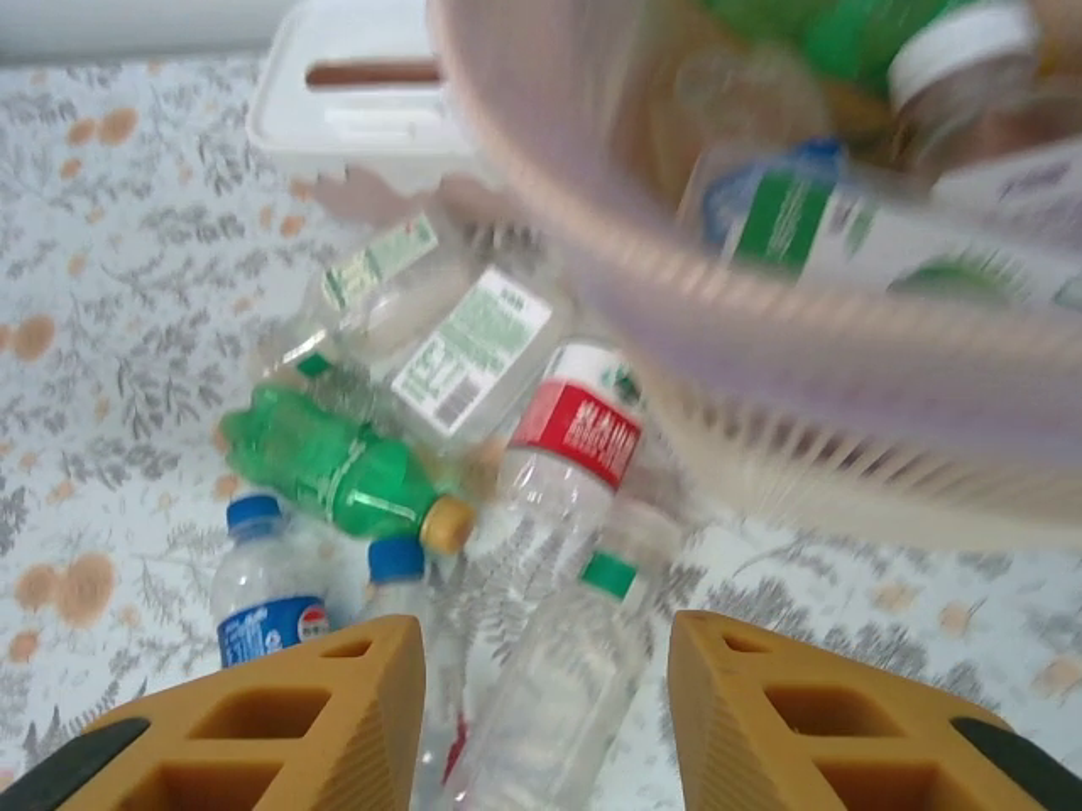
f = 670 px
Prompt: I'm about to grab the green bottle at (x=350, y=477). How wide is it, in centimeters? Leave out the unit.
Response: 6

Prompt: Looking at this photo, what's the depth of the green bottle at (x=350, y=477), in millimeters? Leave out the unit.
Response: 358

